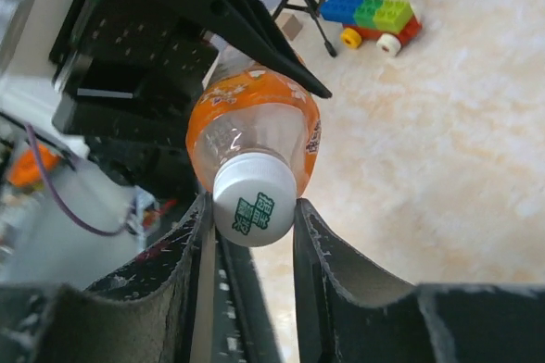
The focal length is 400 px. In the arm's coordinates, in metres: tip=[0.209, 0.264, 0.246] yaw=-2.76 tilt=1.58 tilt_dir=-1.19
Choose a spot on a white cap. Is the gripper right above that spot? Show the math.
White cap: pixel (253, 194)
Spot straight below the gripper: (258, 206)
Gap right in the picture ≈ 0.007 m
Gap up in the picture ≈ -0.005 m (as if seen from straight overhead; perspective puts the point's pixel above the landing spot)
Picture right, in the arm's axes = (cos(yaw), sin(yaw)) = (cos(-2.76), sin(-2.76)) = (-0.928, -0.372)
Picture up, in the arm's axes = (-sin(yaw), cos(yaw)) = (0.372, -0.928)
Move = gap right · picture right + gap up · picture up = 0.007 · (-0.928, -0.372) + (-0.005) · (0.372, -0.928) = (-0.008, 0.002) m
Target = tip + move = (0.209, 0.264) + (-0.008, 0.002) = (0.201, 0.266) m
Length of the move = √((-0.008)² + 0.002²) = 0.008 m
Lined up (within 0.02 m)? 0.008 < 0.02, so yes
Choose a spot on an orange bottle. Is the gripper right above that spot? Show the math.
Orange bottle: pixel (253, 131)
Spot straight below the gripper: (258, 206)
Gap right in the picture ≈ 0.002 m
Gap up in the picture ≈ 0.032 m
Picture right, in the arm's axes = (cos(yaw), sin(yaw)) = (cos(-2.76), sin(-2.76)) = (-0.928, -0.372)
Picture up, in the arm's axes = (-sin(yaw), cos(yaw)) = (0.372, -0.928)
Move = gap right · picture right + gap up · picture up = 0.002 · (-0.928, -0.372) + 0.032 · (0.372, -0.928) = (0.010, -0.030) m
Target = tip + move = (0.209, 0.264) + (0.010, -0.030) = (0.219, 0.234) m
Length of the move = √(0.010² + (-0.030)²) = 0.032 m
Lined up (within 0.02 m)? 0.032 ≥ 0.02, so no
